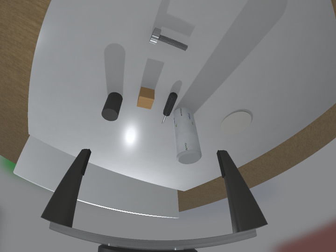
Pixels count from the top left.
Which object lies further away from the lens, the bolt at pixel 166,39 or the can at pixel 186,137? Reply in plain English. -> Looking at the bolt at pixel 166,39 and the can at pixel 186,137, the one further back is the can.
How much is the distance from pixel 143,24 to the screwdriver at pixel 169,105? Reply in plain English. -> The distance of pixel 143,24 from the screwdriver at pixel 169,105 is about 18.5 cm.
Let me know whether the screwdriver at pixel 169,105 is farther from the camera than 20 cm. Answer yes or no. -> Yes.
depth from camera for pixel 21,47
Reply in plain English. -> Pixel 21,47 is at a depth of 83.5 cm.
